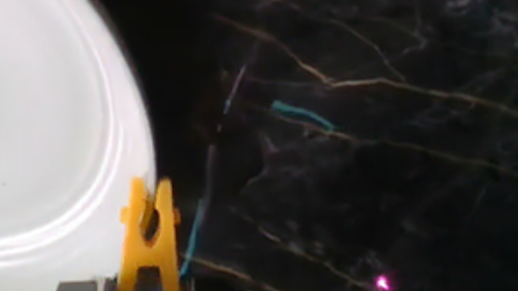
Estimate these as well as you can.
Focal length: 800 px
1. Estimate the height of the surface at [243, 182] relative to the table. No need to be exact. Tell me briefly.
Its height is 0 centimetres.
